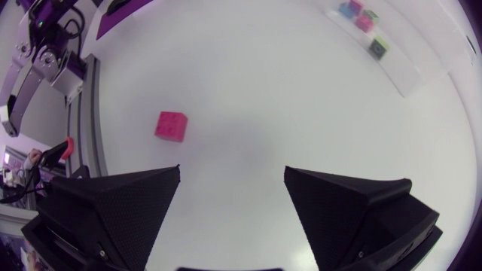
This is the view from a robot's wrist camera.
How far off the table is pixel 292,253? 0 centimeters
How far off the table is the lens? 19 centimeters
